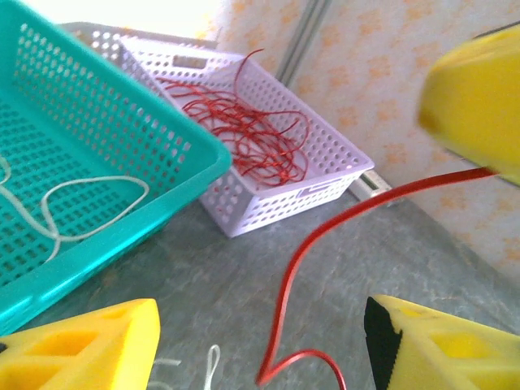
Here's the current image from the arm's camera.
Best lateral move for the gripper to clear the white basket at <242, 206>: right.
In image terms, the vertical direction the white basket at <242, 206> must move to reach the teal basket at <78, 119> is up.
Moving the white basket at <242, 206> over to the teal basket at <78, 119> requires a horizontal shift in the frame to the left.
